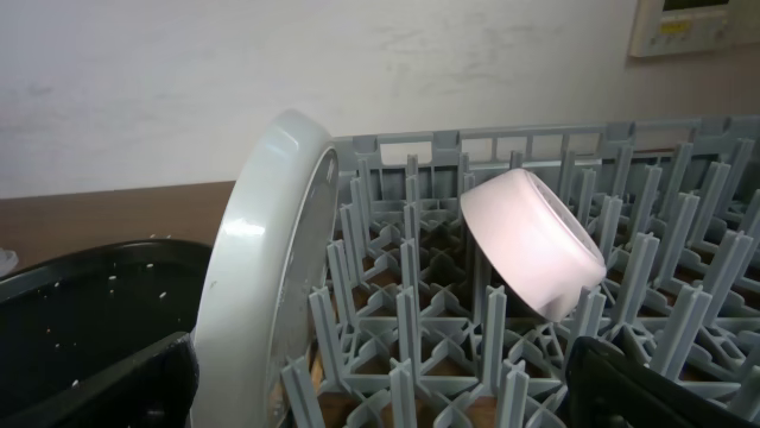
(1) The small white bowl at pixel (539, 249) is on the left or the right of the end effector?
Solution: right
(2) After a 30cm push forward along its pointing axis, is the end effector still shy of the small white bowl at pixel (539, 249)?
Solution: Nope.
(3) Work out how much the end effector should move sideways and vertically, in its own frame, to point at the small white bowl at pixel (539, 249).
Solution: 10.7cm to the right and 5.7cm down.
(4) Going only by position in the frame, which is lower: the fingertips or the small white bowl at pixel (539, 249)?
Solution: The fingertips.
